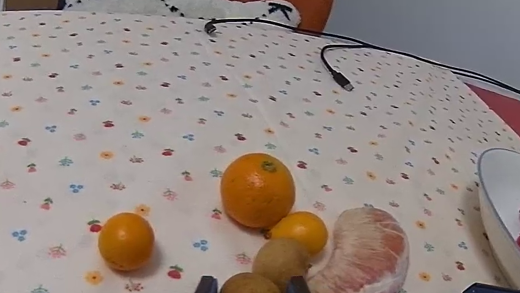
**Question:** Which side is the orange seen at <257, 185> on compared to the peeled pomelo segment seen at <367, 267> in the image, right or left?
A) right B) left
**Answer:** B

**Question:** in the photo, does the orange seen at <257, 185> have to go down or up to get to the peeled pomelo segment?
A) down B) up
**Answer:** A

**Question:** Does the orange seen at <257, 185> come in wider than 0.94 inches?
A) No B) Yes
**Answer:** B

